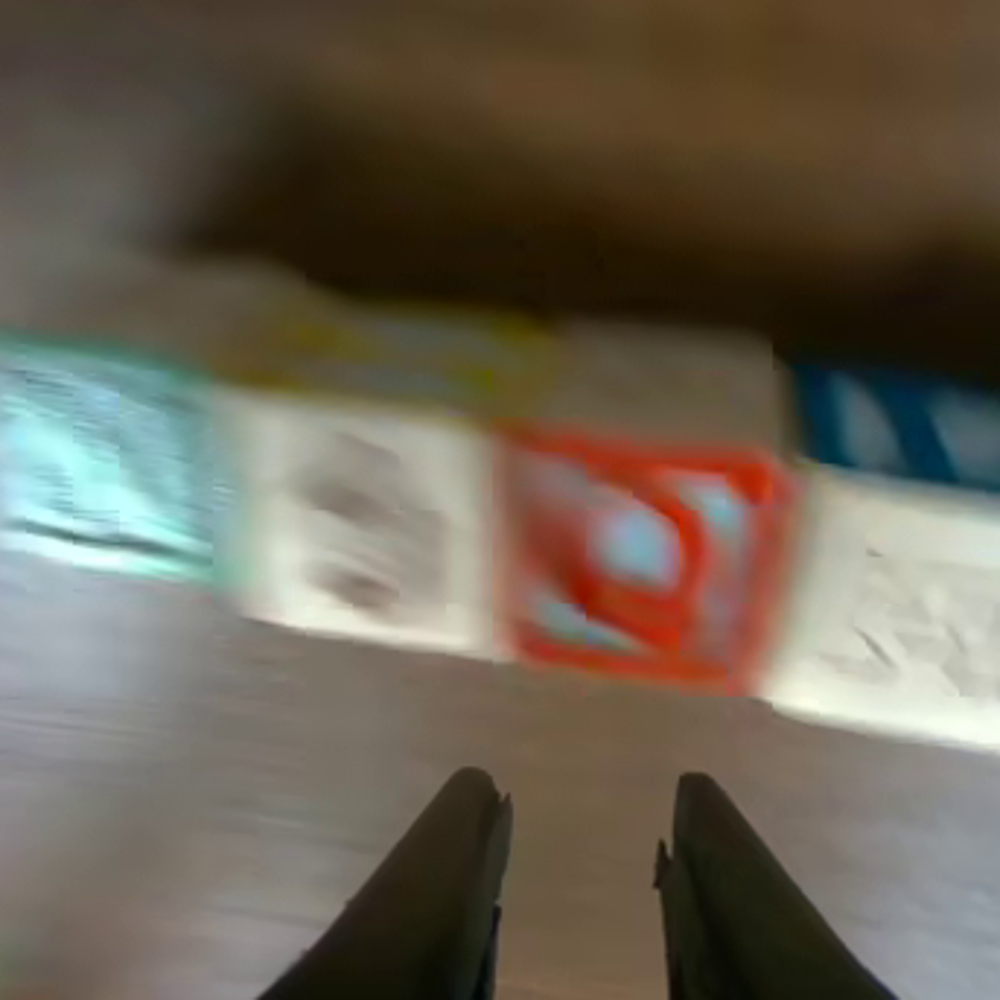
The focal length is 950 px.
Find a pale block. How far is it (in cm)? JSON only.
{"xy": [362, 549], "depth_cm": 10.8}
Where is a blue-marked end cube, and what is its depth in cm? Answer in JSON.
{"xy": [899, 427], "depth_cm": 10.6}
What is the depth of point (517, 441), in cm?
9.8
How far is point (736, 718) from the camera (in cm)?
15.0
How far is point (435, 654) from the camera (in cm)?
15.4
